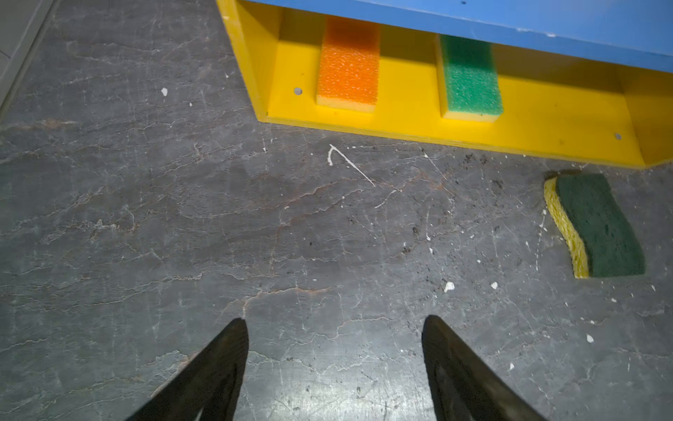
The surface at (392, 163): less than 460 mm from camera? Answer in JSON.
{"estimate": true}

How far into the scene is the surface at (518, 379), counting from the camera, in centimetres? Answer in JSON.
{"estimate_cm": 23.4}

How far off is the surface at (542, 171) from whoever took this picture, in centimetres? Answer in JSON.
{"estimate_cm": 30.2}

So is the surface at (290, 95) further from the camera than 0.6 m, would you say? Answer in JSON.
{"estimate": false}

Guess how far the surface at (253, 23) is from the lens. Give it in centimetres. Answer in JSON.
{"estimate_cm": 19.0}

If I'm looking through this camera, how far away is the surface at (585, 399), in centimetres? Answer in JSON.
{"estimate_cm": 23.5}

